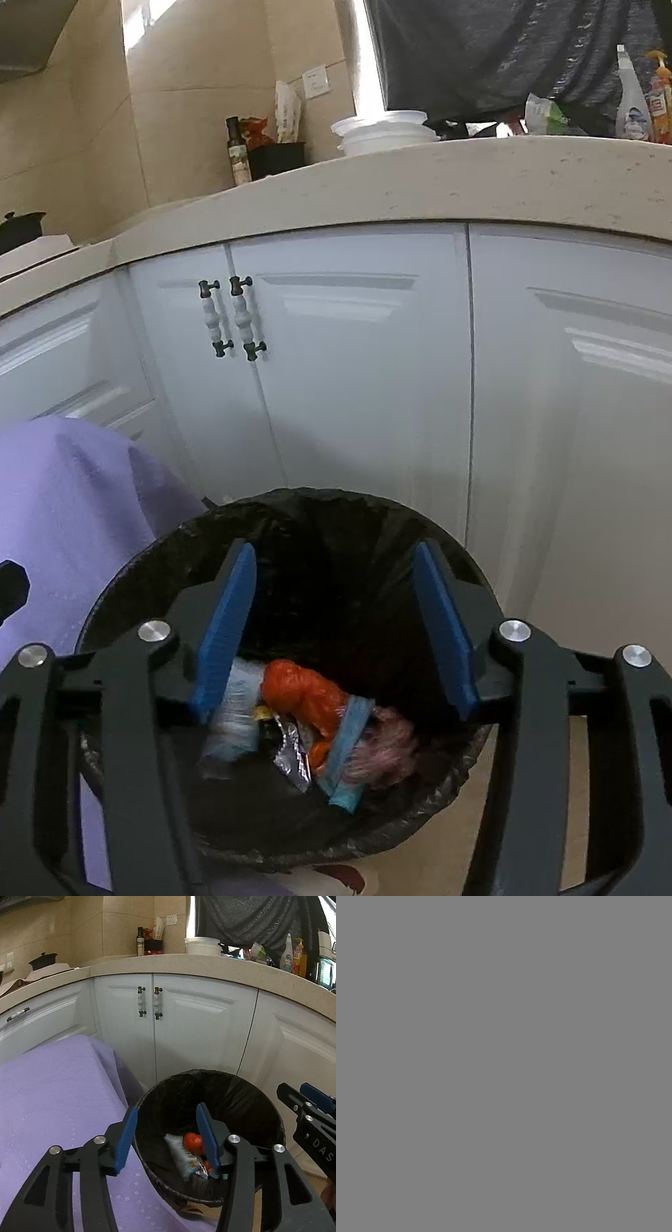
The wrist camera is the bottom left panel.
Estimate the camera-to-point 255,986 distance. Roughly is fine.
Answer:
I'd say 30 centimetres.
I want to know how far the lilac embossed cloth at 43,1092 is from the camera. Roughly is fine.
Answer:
About 19 centimetres from the camera.
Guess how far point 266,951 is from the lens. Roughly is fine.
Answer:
Close to 57 centimetres.
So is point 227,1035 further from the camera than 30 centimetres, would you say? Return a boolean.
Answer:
True
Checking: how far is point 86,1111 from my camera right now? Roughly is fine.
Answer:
Somewhere near 17 centimetres.
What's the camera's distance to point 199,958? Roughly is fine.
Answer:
Close to 34 centimetres.
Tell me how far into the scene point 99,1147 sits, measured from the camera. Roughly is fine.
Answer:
Estimated at 7 centimetres.
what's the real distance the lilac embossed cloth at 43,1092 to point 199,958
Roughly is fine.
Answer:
Roughly 45 centimetres.
